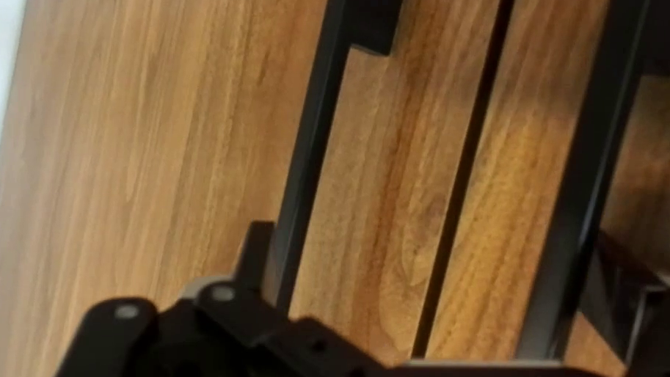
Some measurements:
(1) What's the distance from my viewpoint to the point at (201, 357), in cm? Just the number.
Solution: 11.3
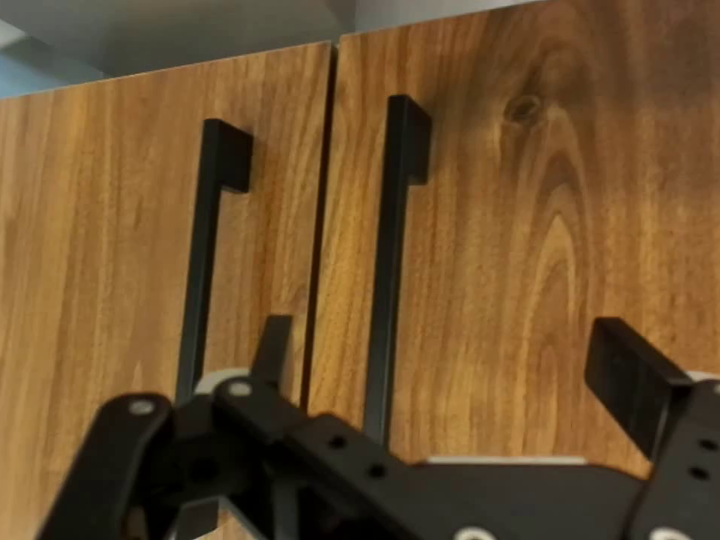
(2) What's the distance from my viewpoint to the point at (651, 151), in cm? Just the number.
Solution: 23.0
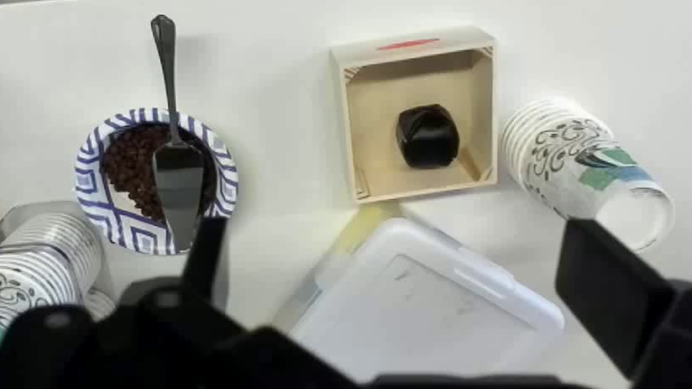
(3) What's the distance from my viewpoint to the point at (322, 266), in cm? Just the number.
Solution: 66.1
